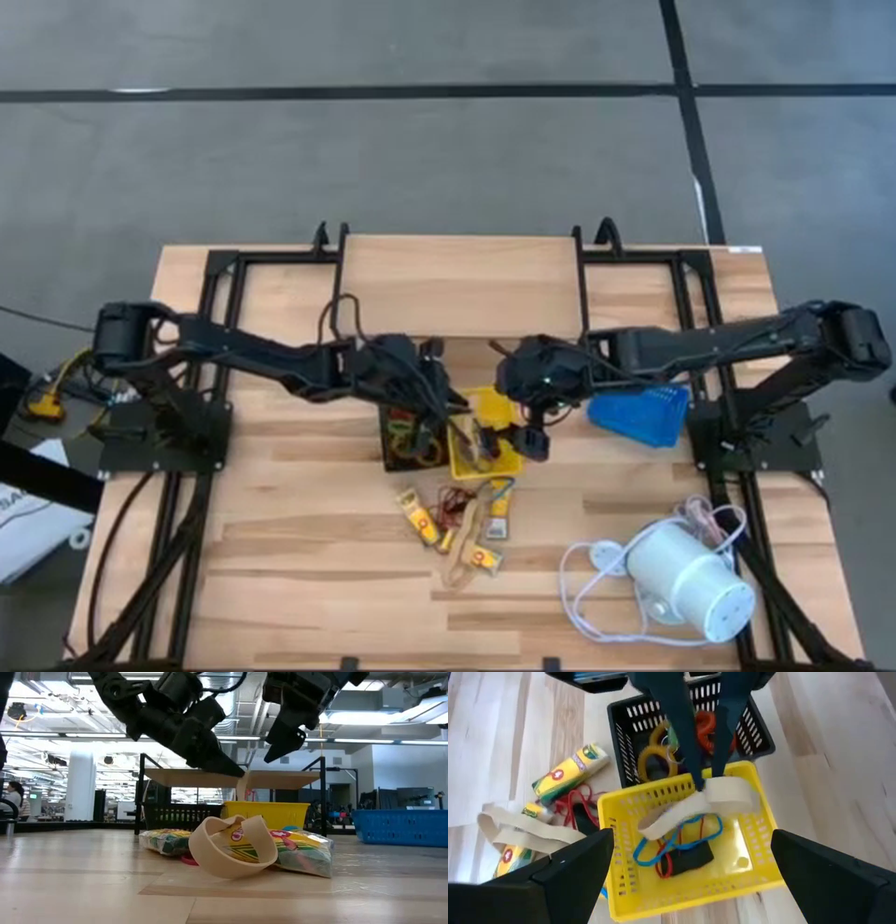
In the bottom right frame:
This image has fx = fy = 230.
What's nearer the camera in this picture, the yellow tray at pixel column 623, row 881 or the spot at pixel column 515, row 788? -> the yellow tray at pixel column 623, row 881
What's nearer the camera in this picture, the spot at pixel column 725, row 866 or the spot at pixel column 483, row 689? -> the spot at pixel column 725, row 866
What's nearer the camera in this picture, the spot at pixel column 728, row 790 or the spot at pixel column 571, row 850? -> the spot at pixel column 571, row 850
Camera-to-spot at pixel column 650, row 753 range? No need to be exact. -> 271 millimetres
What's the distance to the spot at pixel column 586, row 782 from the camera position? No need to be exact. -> 289 millimetres
